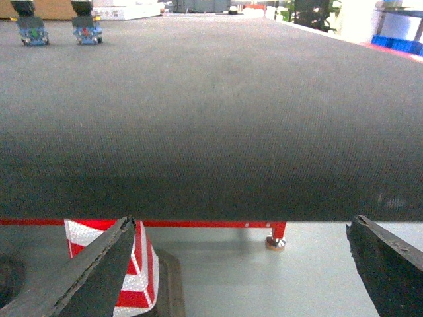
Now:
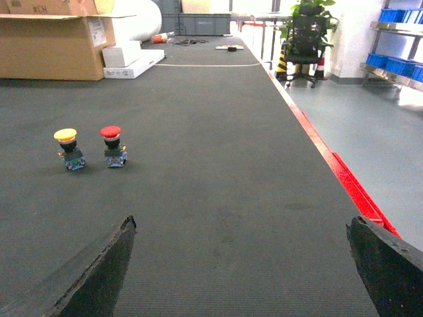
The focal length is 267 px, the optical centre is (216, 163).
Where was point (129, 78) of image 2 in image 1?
[119, 19]
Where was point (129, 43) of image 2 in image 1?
out of view
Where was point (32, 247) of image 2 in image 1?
out of view
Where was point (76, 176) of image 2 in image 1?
[34, 46]
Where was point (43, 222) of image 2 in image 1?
out of view
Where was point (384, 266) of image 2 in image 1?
on the gripper
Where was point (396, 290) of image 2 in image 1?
on the gripper
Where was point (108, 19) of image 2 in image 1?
out of view
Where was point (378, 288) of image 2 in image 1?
on the gripper
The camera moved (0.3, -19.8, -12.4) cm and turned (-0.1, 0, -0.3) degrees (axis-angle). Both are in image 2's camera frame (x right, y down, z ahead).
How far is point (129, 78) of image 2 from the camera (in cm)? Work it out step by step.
Match in image 1: (119, 19)
Lens distortion: small
Corrected for the turn = (119, 19) rotated by (0.1, 0, 0.3) degrees = (120, 18)
Parallax in y = 18 - 78 = -60 px
Pixels from centre = 18 - 163 = -145 px
Depth = (focal length * move down - pixels from centre * move ahead) / parallax = (267 * (-19.8) - (-145) * (-12.4)) / (-60) = (-5286.6 - 1798) / (-60) = -7084.6 / (-60) = 118.1 cm
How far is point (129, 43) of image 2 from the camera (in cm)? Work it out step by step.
Match in image 1: out of view, so can't triangulate
Depth by eye: about 128.3 cm
